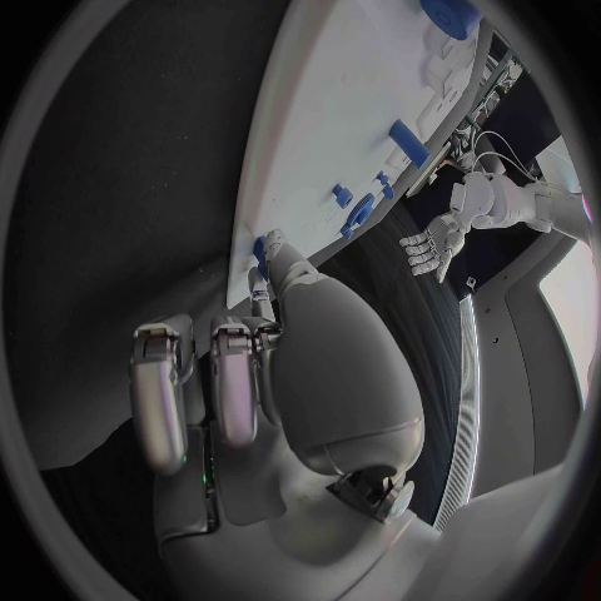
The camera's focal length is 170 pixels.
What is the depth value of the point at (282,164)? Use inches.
2.9
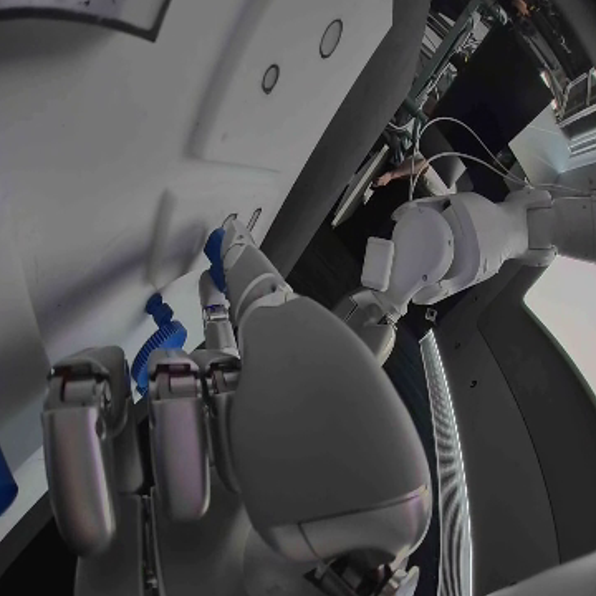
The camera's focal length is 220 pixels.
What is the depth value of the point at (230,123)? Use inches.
3.5
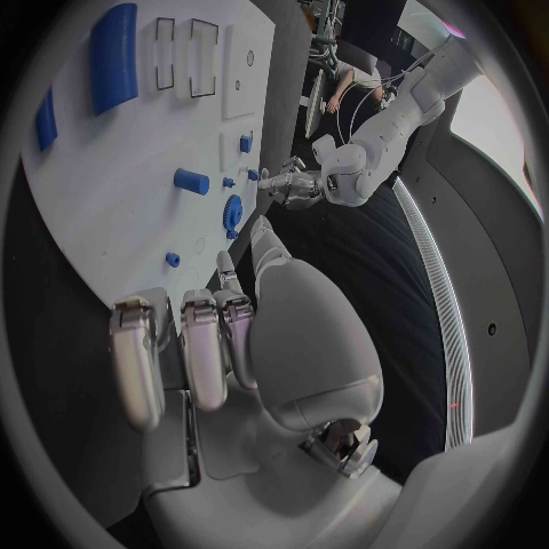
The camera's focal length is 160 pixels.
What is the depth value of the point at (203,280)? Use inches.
10.4
